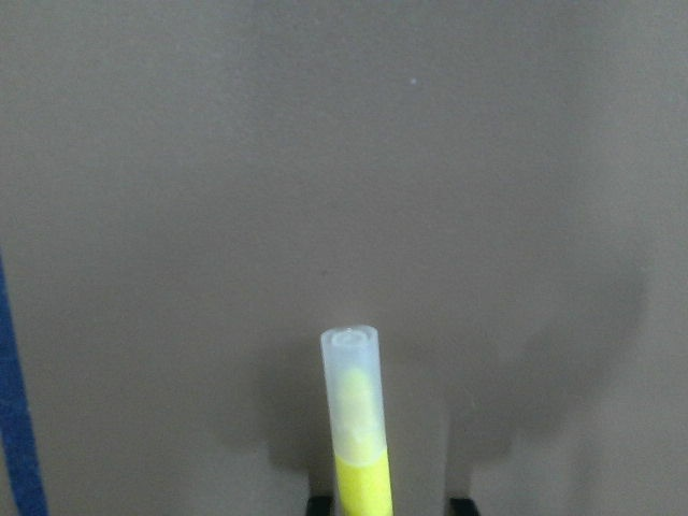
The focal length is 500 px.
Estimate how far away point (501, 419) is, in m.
0.154
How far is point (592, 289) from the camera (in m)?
0.145
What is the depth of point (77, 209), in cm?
13.4
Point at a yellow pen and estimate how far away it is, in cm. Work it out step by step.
Pixel: (349, 348)
Endpoints: (331, 424), (382, 420)
Apparent span = √((382 - 331)² + (424 - 420)²) = 51 px
True span ≈ 1.5 cm
Distance = focal length × true span / apparent span = 500 × 1.5 / 51 = 14.7 cm
